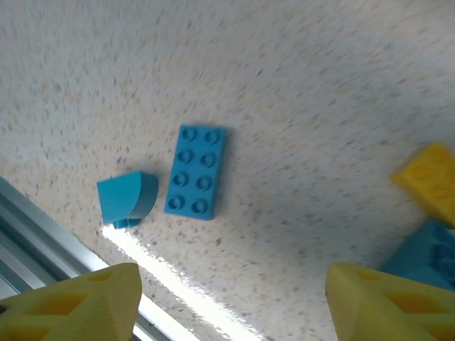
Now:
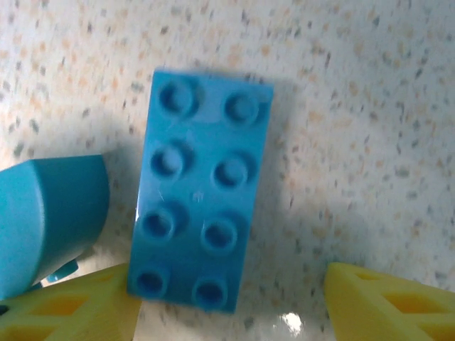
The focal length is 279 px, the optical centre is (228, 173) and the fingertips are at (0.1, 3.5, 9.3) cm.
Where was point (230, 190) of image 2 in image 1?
[206, 167]
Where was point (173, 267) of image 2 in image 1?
[183, 197]
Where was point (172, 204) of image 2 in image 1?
[183, 172]
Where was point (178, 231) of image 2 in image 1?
[185, 184]
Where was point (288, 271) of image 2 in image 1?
[237, 214]
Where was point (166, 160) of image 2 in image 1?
[182, 156]
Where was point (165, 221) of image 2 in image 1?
[180, 179]
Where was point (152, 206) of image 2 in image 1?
[176, 173]
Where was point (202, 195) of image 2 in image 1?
[195, 168]
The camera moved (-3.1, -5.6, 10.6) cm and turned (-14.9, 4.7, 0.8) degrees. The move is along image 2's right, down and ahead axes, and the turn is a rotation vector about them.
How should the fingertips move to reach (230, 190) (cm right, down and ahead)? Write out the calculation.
Match in image 1: (206, 167)
Lens distortion: small
With the camera's turn undone = (206, 167) rotated by (14.9, -4.7, -0.8) degrees = (181, 92)
Parallax in y = 92 − 190 = -98 px
Pixels from centre = 92 − 173 = -81 px
Depth = (focal length × move down − pixels from centre × move ahead) ÷ parallax = (279 × (-5.6) − (-81) × 10.6) ÷ (-98) = (-1562.4 − (-858.6)) ÷ (-98) = -703.8 ÷ (-98) = 7.2 cm
Right of the camera = (x − centre x) × depth ÷ focal length = (230 − 228) × 7.2 ÷ 279 = 0.1 cm
Down from the camera = (y − centre y) × depth ÷ focal length = (190 − 173) × 7.2 ÷ 279 = 0.4 cm
From the fingertips = (right, down, depth) − fingertips = (0.1, 0.4, 7.2) − (0.1, 3.5, 9.3) = (0.0, -3.1, -2.1) cm
Is that point where the fingertips would close? no
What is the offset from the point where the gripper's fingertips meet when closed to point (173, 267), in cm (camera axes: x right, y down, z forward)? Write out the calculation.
Match in image 1: (183, 197)
Lens distortion: small
With the camera's turn undone = (183, 197) rotated by (14.9, -4.7, -0.8) degrees = (158, 124)
Parallax in y = 124 − 267 = -143 px
Pixels from centre = 124 − 173 = -49 px
Depth = (focal length × move down − pixels from centre × move ahead) ÷ parallax = (279 × (-5.6) − (-49) × 10.6) ÷ (-143) = (-1562.4 − (-519.4)) ÷ (-143) = -1043 ÷ (-143) = 7.3 cm
Right of the camera = (x − centre x) × depth ÷ focal length = (173 − 228) × 7.3 ÷ 279 = -1.4 cm
Down from the camera = (y − centre y) × depth ÷ focal length = (267 − 173) × 7.3 ÷ 279 = 2.5 cm
From the fingertips = (right, down, depth) − fingertips = (-1.4, 2.5, 7.3) − (0.1, 3.5, 9.3) = (-1.5, -1.0, -2.0) cm
Is that point where the fingertips would close? no
